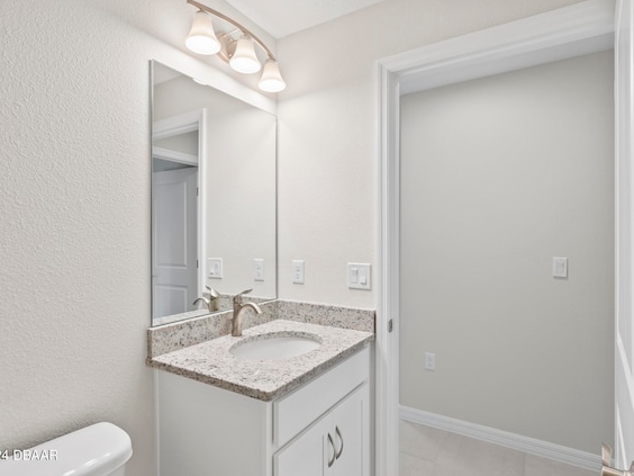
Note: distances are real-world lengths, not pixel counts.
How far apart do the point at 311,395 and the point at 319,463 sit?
251 mm

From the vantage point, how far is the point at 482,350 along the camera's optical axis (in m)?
2.32

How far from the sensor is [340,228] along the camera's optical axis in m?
1.72

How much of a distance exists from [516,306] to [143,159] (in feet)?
7.16

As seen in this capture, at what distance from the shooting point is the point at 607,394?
1973 mm

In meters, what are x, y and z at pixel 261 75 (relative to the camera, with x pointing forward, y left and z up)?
(1.79, 0.27, 0.80)

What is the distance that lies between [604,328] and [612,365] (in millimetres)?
209

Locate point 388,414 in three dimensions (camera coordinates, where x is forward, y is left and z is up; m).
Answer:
(1.61, -0.32, -0.79)

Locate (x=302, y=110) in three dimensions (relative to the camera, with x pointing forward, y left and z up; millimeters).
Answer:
(1839, 70, 645)

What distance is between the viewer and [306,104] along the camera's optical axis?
1828 mm

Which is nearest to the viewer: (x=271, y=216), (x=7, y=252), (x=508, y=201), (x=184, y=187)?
(x=7, y=252)

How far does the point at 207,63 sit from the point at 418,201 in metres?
1.63

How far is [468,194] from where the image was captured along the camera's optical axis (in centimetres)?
238

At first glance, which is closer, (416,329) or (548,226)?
(548,226)

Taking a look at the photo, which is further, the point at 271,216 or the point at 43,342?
the point at 271,216

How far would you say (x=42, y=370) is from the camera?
104 centimetres

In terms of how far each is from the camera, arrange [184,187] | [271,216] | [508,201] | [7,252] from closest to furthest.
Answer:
[7,252]
[184,187]
[271,216]
[508,201]

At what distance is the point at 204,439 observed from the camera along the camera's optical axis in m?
1.22

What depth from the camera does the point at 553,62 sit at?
2.10 meters

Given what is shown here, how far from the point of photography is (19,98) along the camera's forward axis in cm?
100

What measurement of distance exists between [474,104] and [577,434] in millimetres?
2085

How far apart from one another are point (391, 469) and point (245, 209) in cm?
137
